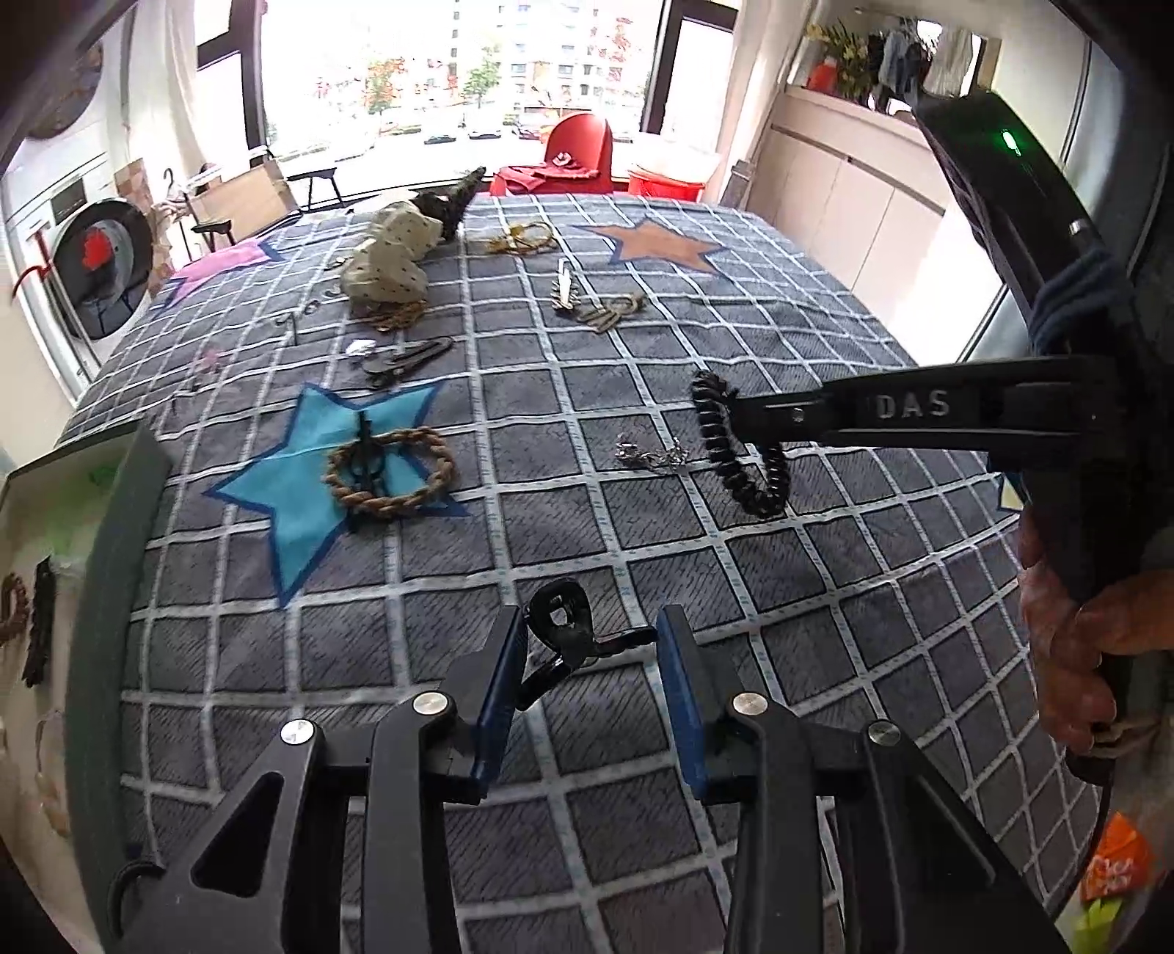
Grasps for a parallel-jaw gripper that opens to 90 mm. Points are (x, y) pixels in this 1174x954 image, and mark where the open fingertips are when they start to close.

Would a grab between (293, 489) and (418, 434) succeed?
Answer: No

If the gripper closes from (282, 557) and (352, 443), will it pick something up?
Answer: No

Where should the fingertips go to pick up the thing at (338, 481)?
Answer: [[313, 498], [470, 476]]

